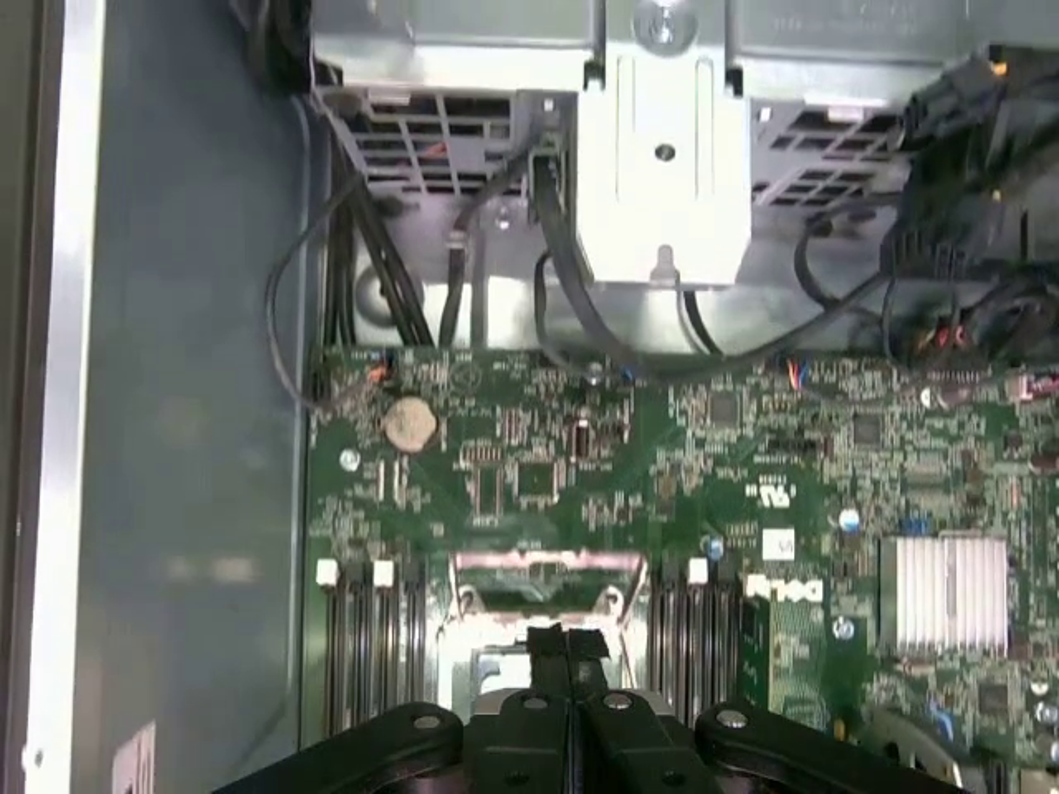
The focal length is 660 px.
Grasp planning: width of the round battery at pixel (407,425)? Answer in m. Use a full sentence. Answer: The true width of the round battery at pixel (407,425) is 0.020 m.
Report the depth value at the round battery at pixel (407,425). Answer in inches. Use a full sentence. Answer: Relative to the camera, the round battery at pixel (407,425) sits at a depth of 10.0 in.
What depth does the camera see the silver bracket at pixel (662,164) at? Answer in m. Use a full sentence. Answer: The camera sees the silver bracket at pixel (662,164) at a depth of 0.181 m.
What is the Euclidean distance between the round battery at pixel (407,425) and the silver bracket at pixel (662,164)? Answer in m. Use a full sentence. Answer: The round battery at pixel (407,425) and the silver bracket at pixel (662,164) sit about 0.133 m from each other.
